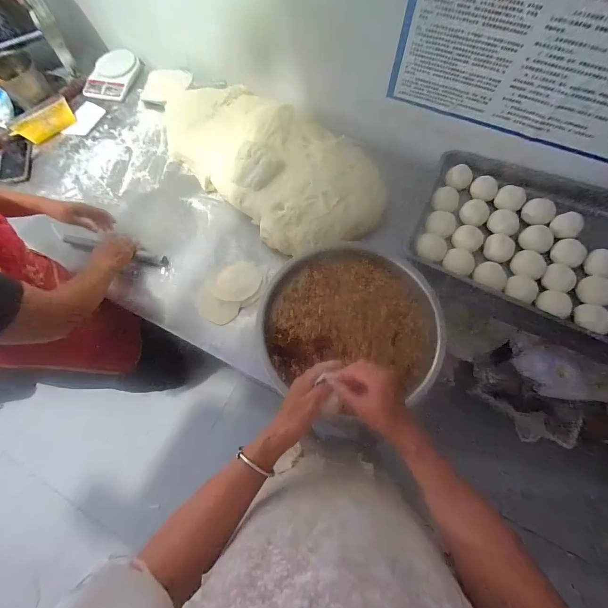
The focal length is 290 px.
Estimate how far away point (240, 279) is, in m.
0.76
